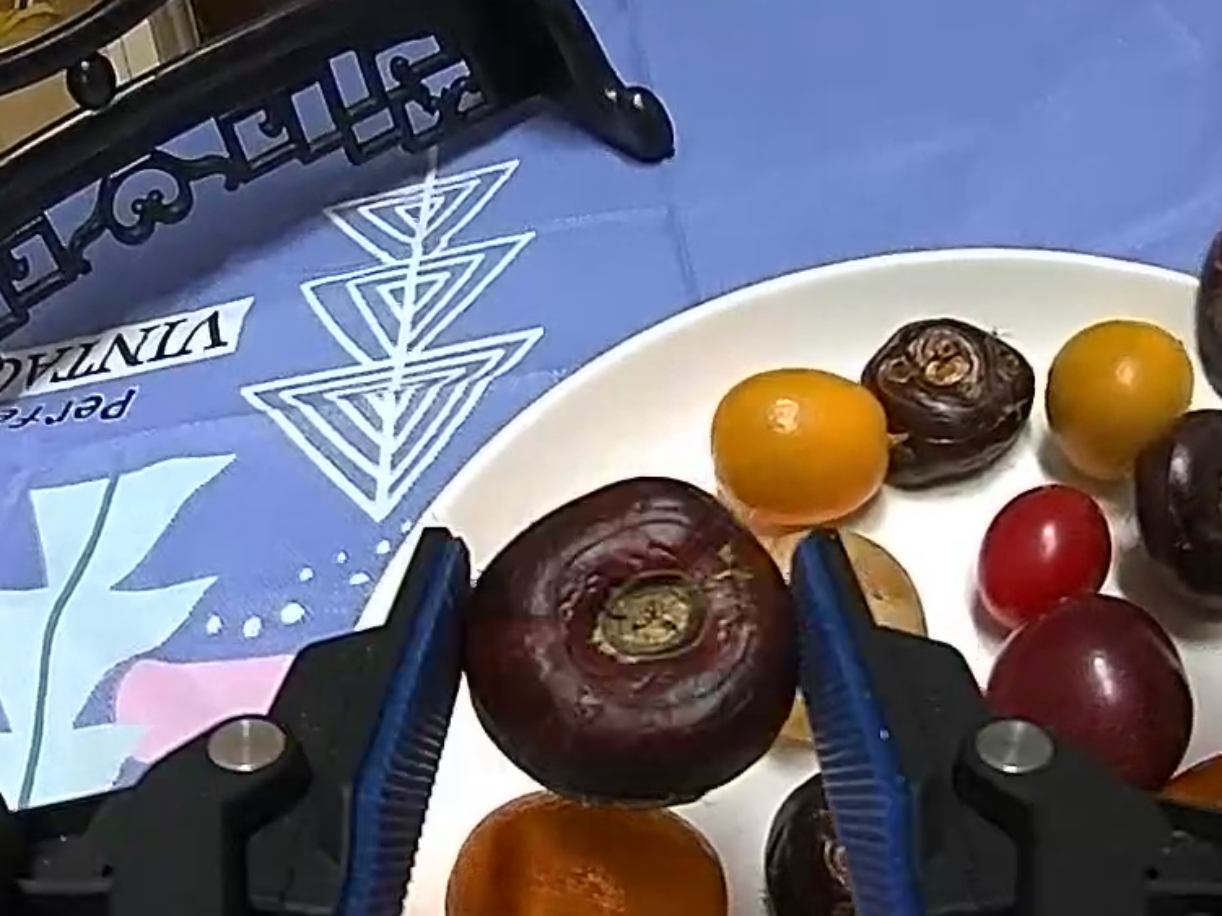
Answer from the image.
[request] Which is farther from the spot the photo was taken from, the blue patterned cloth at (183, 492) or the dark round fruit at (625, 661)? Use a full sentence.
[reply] Ranking the blue patterned cloth at (183, 492) and the dark round fruit at (625, 661) by depth, the farther comes out as the blue patterned cloth.
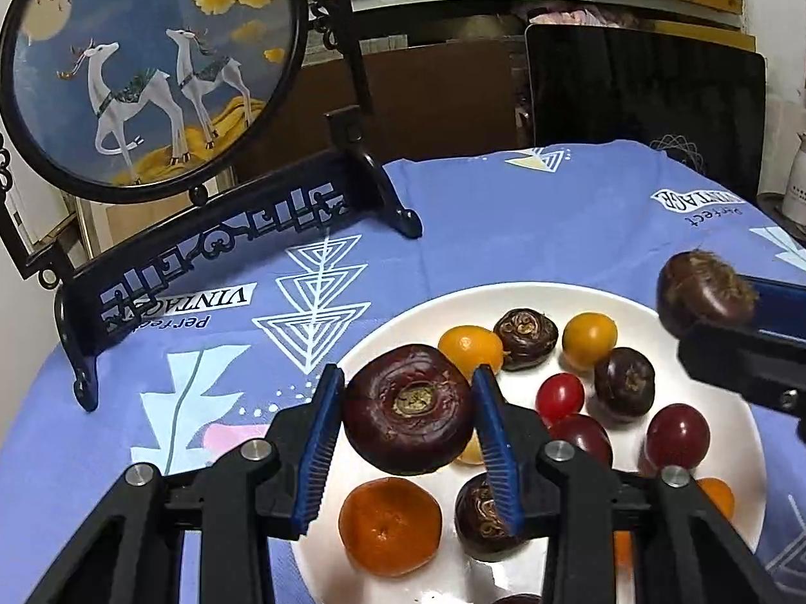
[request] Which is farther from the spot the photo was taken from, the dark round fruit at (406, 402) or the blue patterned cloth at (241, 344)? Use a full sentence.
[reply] Ranking the dark round fruit at (406, 402) and the blue patterned cloth at (241, 344) by depth, the farther comes out as the blue patterned cloth.
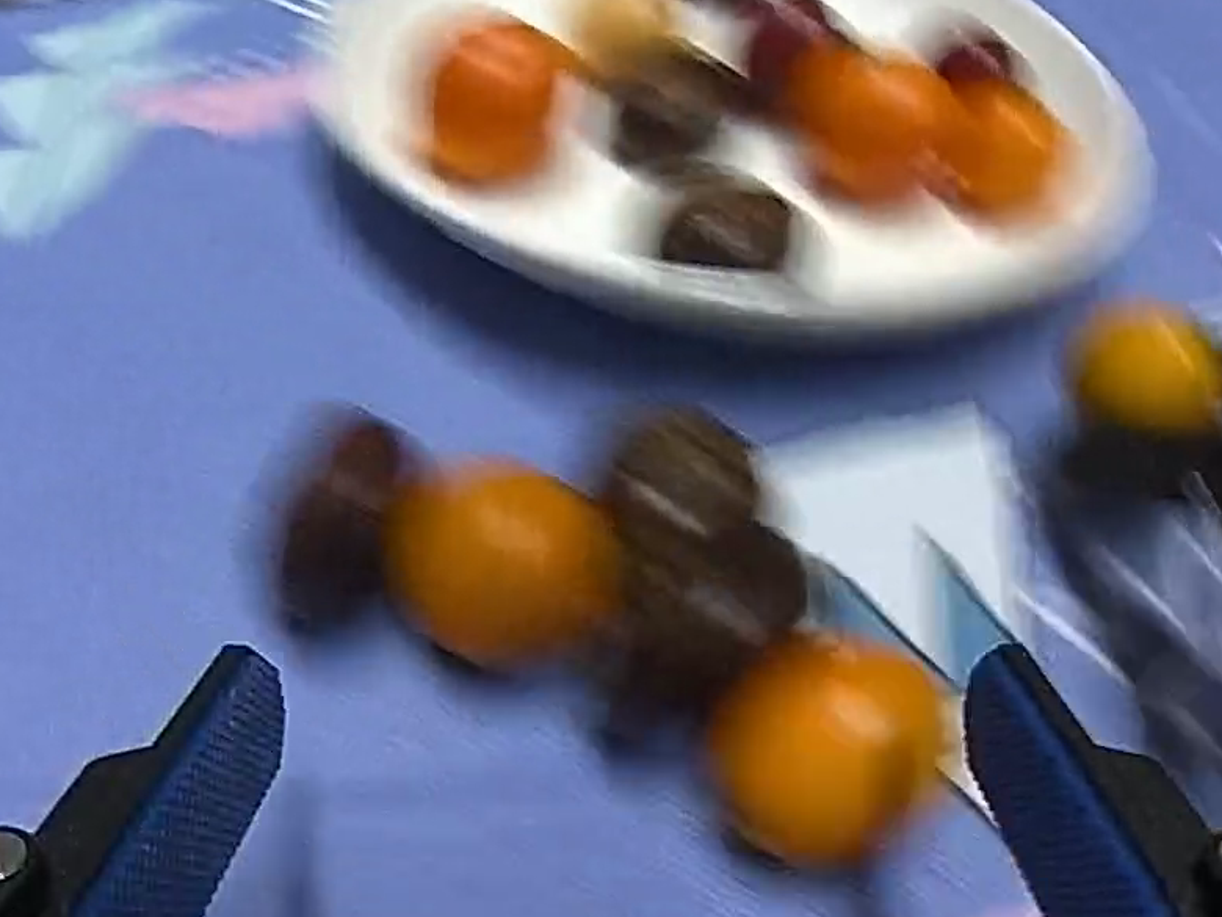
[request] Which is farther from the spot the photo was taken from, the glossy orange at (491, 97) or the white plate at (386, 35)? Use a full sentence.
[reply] Ranking the glossy orange at (491, 97) and the white plate at (386, 35) by depth, the farther comes out as the white plate.
